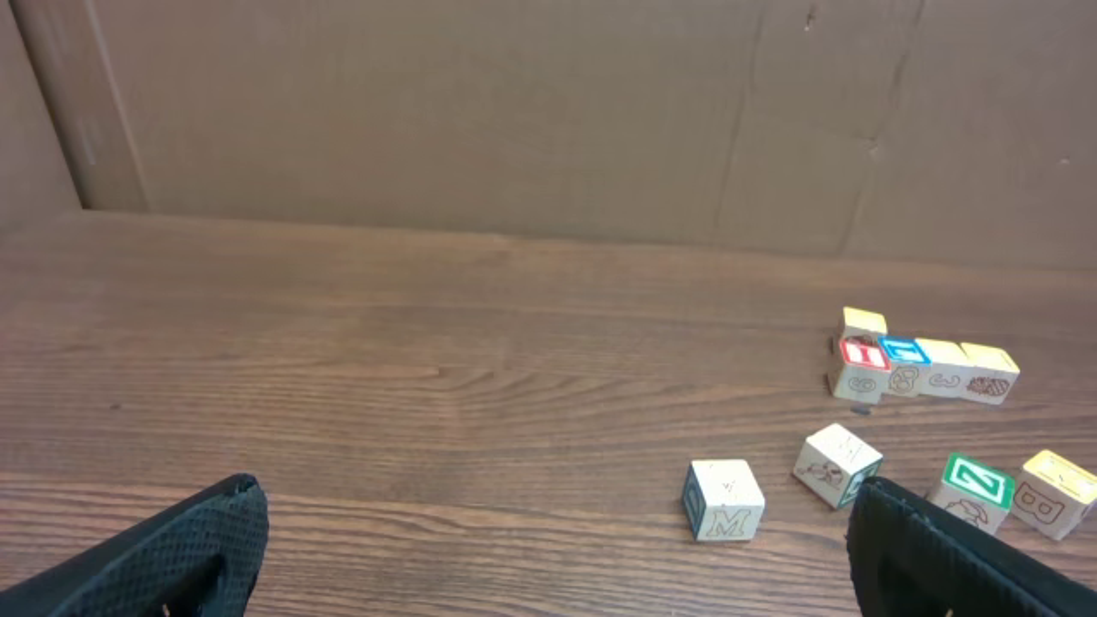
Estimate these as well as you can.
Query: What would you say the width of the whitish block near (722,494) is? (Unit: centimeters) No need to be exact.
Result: 4 cm or so.
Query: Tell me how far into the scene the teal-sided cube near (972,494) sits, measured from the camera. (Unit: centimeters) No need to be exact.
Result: Close to 28 cm.
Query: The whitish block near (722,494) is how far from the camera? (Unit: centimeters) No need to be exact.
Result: That's 28 cm.
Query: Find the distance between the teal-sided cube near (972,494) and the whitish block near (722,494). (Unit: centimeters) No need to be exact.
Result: Best guess: 13 cm.
